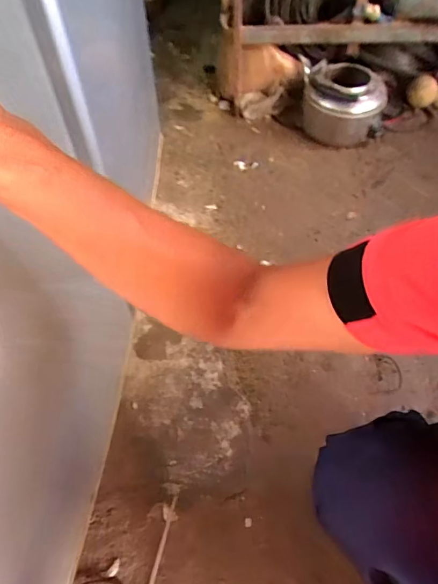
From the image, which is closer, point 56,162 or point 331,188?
point 56,162

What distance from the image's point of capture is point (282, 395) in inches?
28.28

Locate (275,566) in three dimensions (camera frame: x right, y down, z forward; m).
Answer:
(0.079, 0.384, 0.555)

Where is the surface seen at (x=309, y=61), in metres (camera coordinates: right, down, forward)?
(0.279, -0.710, 1.218)

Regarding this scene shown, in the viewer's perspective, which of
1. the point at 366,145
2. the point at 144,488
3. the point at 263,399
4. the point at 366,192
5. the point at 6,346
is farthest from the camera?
the point at 366,145

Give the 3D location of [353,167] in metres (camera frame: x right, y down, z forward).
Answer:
(0.389, -0.360, 1.140)

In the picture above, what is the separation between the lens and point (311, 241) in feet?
3.170

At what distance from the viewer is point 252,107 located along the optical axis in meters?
1.295

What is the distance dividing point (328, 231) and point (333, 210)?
0.073 metres

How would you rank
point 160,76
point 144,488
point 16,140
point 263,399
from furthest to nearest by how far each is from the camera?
point 160,76 → point 263,399 → point 144,488 → point 16,140

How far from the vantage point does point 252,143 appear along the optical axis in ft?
4.079

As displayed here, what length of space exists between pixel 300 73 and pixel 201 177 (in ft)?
1.626

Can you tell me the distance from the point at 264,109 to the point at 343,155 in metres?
0.301

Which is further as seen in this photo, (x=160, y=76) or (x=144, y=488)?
(x=160, y=76)

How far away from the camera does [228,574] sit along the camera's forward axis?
55.0 centimetres

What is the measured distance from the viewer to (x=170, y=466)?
2.114 feet

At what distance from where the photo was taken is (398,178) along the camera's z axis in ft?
3.675

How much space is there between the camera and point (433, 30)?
1093 mm

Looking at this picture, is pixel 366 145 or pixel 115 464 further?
pixel 366 145

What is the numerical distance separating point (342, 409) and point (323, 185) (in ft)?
2.079

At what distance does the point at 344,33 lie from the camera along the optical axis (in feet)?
3.628

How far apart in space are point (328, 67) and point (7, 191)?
3.959ft

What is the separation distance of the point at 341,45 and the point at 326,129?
8.80 inches
